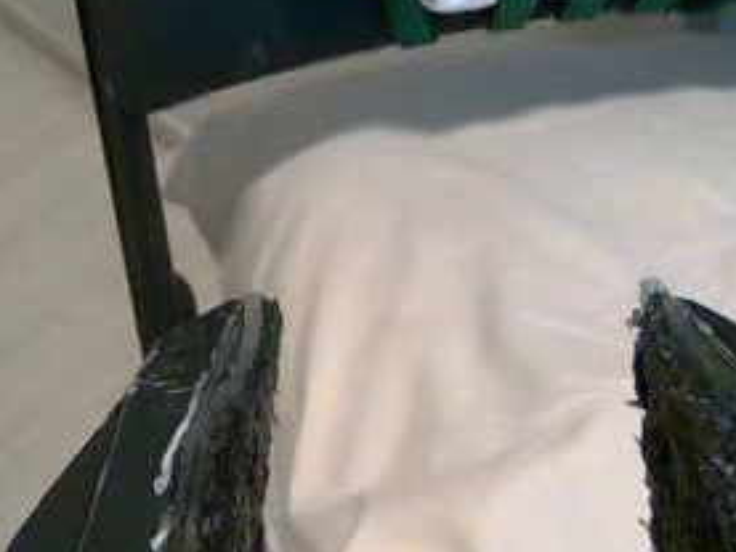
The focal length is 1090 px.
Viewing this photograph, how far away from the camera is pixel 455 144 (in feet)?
1.465

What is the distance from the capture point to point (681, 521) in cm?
9.9

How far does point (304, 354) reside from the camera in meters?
0.399

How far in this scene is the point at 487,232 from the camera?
0.402 meters

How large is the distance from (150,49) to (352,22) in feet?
0.263

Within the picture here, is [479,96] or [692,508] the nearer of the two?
[692,508]

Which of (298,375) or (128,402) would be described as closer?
(128,402)

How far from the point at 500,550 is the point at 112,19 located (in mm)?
241

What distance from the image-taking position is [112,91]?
1.372ft

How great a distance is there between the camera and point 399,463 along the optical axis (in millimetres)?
346

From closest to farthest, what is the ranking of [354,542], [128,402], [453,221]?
[128,402] < [354,542] < [453,221]

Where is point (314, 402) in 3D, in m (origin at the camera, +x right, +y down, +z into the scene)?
(-0.019, 0.044, 0.383)

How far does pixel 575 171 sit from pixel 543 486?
15.1cm

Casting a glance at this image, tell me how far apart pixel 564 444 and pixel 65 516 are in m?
0.258

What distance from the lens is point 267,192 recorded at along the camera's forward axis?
0.475 metres

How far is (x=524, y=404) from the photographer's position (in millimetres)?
338

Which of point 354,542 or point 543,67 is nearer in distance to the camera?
point 354,542

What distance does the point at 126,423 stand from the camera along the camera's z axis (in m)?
0.086

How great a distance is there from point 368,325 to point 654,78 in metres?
0.183

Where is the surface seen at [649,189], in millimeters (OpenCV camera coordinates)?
(106, -33, 410)

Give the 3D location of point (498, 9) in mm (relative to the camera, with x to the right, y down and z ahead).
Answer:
(49, -100, 398)

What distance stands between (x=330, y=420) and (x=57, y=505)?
0.975ft

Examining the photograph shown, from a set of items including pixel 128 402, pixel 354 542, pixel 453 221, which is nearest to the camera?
pixel 128 402
